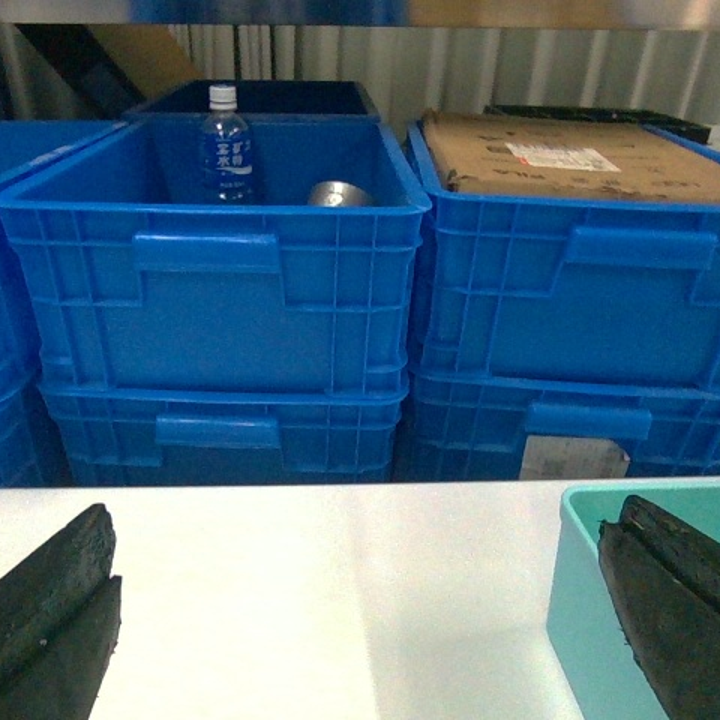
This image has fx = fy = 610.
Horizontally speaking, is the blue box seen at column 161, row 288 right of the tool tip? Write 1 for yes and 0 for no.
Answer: 0
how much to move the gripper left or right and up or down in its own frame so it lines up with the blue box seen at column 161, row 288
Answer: 12.1 centimetres to the left and 10.6 centimetres down
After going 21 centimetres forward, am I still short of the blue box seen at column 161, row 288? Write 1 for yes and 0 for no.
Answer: 1
